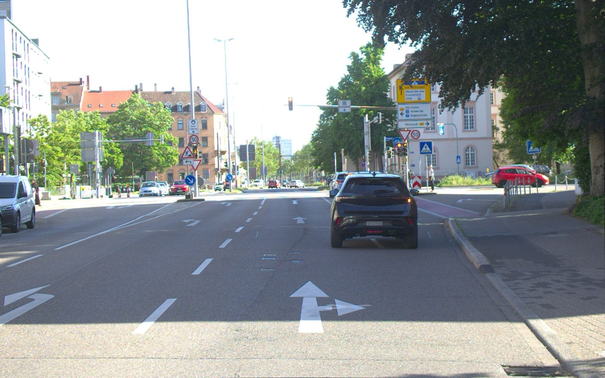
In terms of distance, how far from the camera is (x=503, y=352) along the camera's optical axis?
9492 millimetres

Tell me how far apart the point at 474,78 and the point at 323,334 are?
20.4m

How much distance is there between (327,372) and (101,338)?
2.85 m

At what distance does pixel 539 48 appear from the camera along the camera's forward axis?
2983 centimetres

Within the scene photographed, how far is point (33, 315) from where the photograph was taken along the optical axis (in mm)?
12014

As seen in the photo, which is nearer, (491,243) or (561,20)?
(491,243)

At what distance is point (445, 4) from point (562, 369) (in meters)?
20.4

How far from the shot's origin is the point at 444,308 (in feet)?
40.8

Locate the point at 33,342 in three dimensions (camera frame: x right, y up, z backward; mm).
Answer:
(-2443, -1435, -9891)

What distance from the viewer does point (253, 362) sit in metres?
9.05

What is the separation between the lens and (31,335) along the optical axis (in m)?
10.6

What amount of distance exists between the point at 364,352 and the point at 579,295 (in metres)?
4.69

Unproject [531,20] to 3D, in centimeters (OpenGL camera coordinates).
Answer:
(632, 446, -2951)

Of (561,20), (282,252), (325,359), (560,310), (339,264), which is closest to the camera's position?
(325,359)

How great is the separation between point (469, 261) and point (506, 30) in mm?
18115

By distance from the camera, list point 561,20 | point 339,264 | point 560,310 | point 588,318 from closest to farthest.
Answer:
1. point 588,318
2. point 560,310
3. point 339,264
4. point 561,20

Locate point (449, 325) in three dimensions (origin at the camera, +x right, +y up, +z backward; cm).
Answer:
(155, -145, -1122)

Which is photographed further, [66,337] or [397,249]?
[397,249]

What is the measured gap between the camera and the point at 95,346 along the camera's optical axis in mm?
9705

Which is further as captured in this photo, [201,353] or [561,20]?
[561,20]

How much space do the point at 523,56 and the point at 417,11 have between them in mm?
3518

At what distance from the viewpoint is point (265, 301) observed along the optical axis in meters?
13.0

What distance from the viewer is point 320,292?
1417 cm
